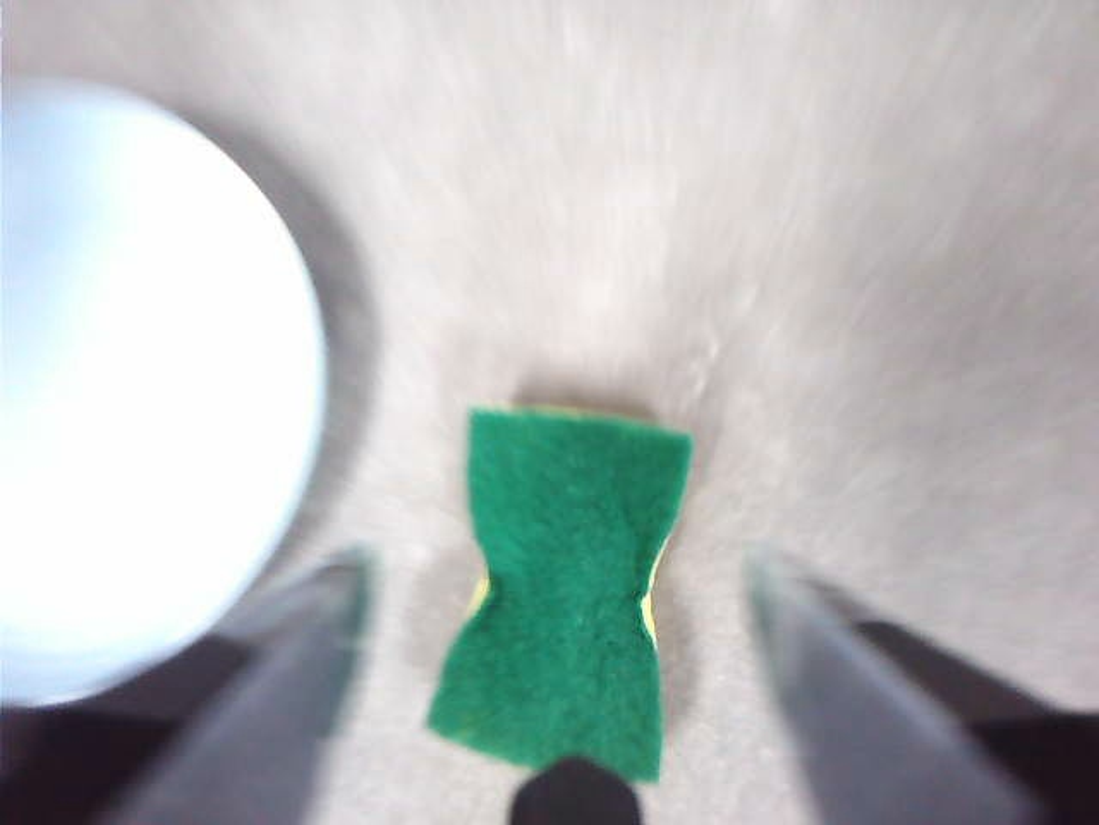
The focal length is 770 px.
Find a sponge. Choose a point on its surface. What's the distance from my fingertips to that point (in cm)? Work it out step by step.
Where the fingertips would meet: at (562, 559), depth: about 13.4 cm
Sponge: at (552, 674), depth: about 21.6 cm
Ahead = object depth - fingertip depth = 21.6 - 13.4 = 8.2 cm
Right of the fingertips: about -0.3 cm
Down from the fingertips: about 4.8 cm
Distance = sqrt(ahead^2 + right^2 + down^2) = sqrt(8.2^2 + (-0.3)^2 + 4.8^2) = 9.5 cm
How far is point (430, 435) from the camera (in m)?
0.264
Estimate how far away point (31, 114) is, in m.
0.270
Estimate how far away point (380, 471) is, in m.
0.264
